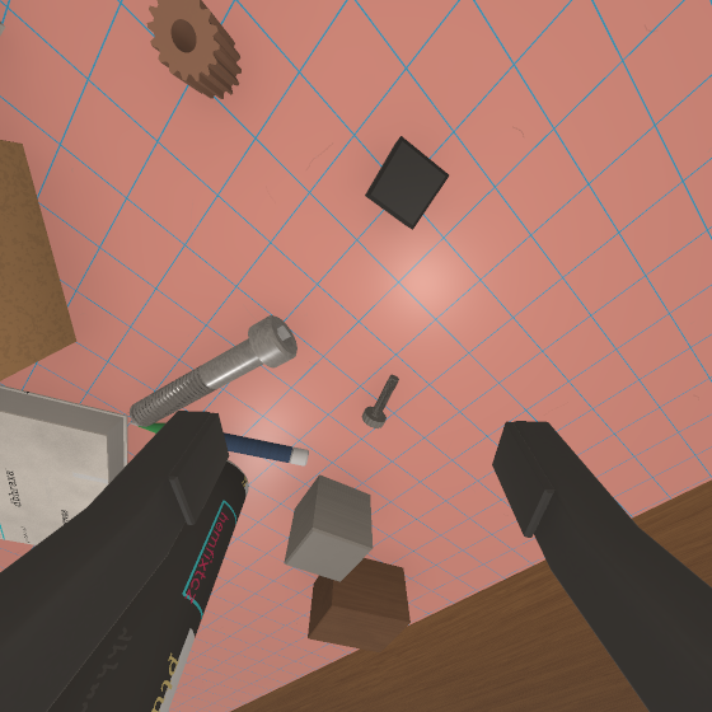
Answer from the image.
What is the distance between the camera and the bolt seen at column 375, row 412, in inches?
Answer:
Around 7.3 inches
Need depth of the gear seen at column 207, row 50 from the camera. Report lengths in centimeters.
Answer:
Around 10.2 centimeters
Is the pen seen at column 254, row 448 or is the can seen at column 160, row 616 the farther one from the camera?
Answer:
The pen
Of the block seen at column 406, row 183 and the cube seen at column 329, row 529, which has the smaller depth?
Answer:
The block
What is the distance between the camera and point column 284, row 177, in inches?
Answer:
Around 5.4 inches
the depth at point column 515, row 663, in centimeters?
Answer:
Around 183.7 centimeters
